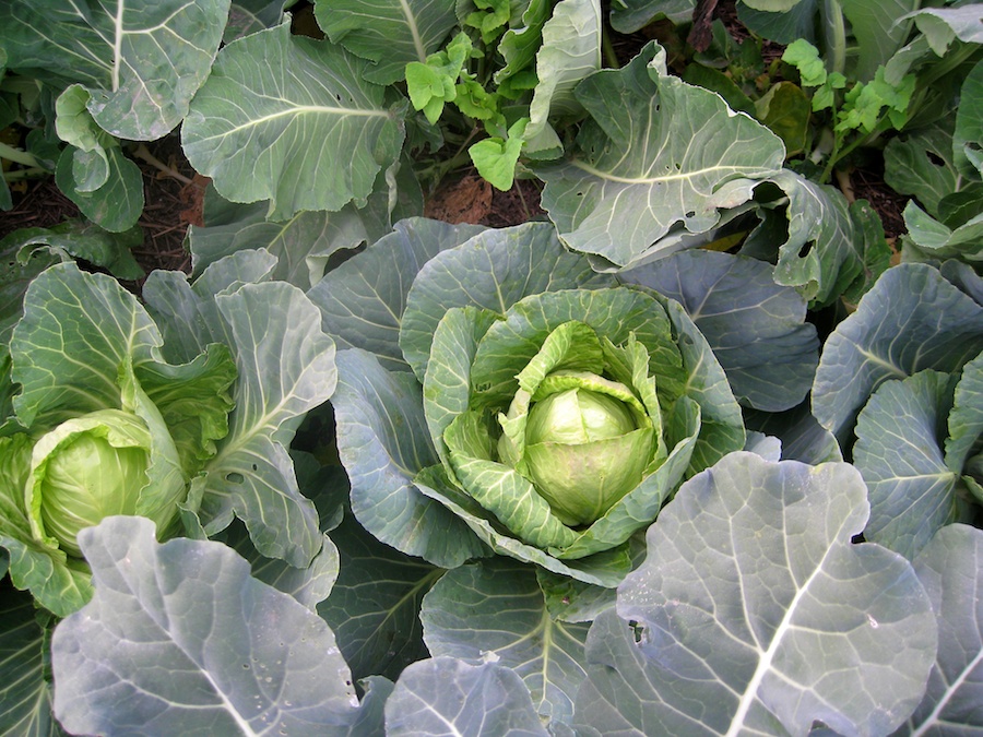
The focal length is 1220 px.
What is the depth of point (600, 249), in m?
1.249
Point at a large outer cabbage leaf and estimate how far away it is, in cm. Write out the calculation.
Position in the image: (258, 395)
Opposite edges: (232, 258), (280, 557)
Size in pixels = √((280 - 232)² + (557 - 258)²) = 303 px
True size ≈ 30.4 cm
Depth = focal length × true size / size in pixels = 1220 × 30.4 / 303 = 122.4 cm
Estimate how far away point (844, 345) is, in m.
1.203
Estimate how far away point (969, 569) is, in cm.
98.6
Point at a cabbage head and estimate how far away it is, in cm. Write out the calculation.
Position in the image: (575, 417)
Opposite edges: (417, 480), (721, 371)
Size in pixels = √((721 - 417)² + (480 - 371)²) = 323 px
True size ≈ 31.4 cm
Depth = focal length × true size / size in pixels = 1220 × 31.4 / 323 = 118.6 cm
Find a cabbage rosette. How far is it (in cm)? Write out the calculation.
Position in the image: (518, 401)
Opposite edges: (311, 296), (711, 463)
Size in pixels = √((711 - 311)² + (463 - 296)²) = 433 px
True size ≈ 42.8 cm
Depth = focal length × true size / size in pixels = 1220 × 42.8 / 433 = 120.6 cm
